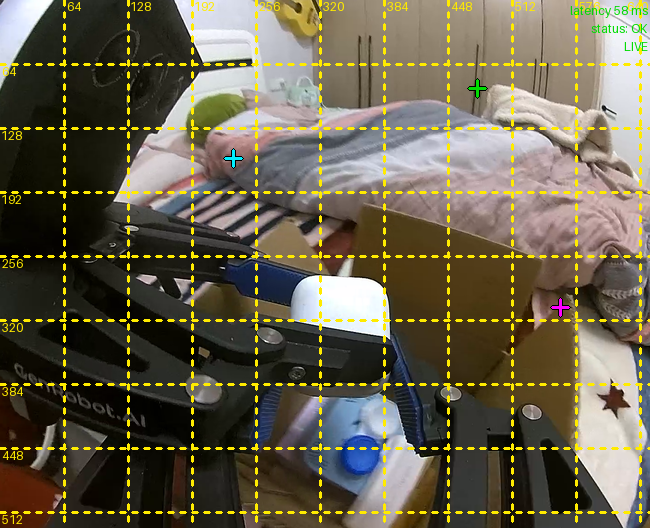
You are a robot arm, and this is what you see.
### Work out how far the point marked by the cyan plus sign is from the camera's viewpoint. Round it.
Looks like 25 inches.

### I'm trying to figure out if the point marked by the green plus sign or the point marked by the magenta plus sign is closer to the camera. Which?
The point marked by the magenta plus sign is the nearer one.

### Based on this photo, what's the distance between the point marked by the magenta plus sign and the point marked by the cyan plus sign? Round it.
Best guess: 27 inches.

